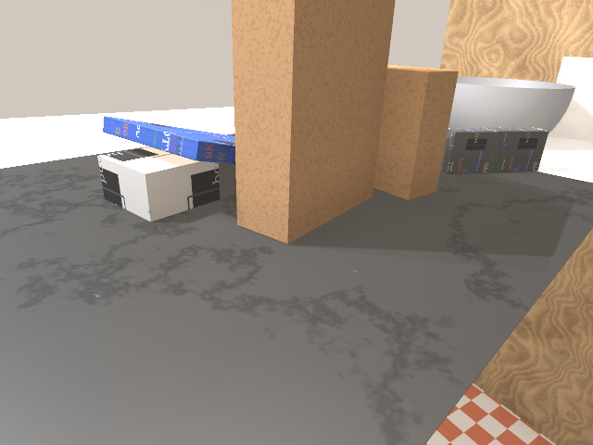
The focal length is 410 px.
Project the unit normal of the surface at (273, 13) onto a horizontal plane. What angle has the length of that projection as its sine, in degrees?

90°

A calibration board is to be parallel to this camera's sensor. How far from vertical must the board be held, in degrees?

24°

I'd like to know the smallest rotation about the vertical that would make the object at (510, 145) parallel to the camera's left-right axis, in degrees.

12°

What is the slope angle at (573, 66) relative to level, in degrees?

90°

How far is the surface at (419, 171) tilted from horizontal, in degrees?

90°

